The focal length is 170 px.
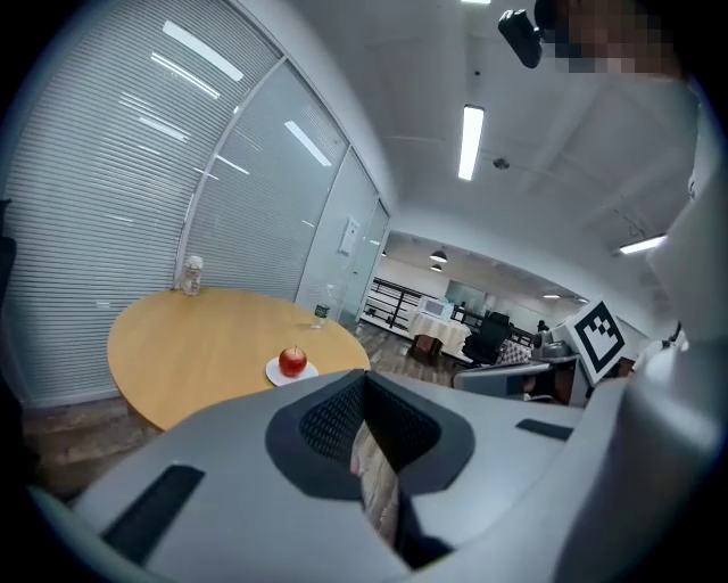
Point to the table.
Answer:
(195,331)

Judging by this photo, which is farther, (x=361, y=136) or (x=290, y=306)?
(x=361, y=136)

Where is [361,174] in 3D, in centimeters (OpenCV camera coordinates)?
(-4.7, -148.0, 196.6)

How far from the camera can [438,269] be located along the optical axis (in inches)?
180.33

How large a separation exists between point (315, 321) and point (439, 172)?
12.041 feet

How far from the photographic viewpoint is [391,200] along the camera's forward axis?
10.174ft

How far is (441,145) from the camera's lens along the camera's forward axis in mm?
2085

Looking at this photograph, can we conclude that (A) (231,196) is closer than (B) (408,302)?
Yes

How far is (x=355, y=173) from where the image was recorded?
184.5 centimetres

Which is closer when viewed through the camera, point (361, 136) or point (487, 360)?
point (361, 136)

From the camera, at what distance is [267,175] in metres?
0.958

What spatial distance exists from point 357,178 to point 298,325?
195.3 cm

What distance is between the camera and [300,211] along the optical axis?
135.9cm

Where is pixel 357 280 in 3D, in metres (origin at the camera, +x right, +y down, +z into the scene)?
(-0.125, -0.158, 3.007)

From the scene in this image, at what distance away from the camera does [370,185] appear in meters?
2.270

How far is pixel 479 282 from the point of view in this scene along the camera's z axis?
4.206 metres

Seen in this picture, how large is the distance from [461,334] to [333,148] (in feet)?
9.041

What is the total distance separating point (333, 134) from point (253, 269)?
4.718 ft

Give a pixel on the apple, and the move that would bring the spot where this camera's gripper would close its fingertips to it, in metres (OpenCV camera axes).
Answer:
(294,363), offset (-0.198, 0.146, 0.310)
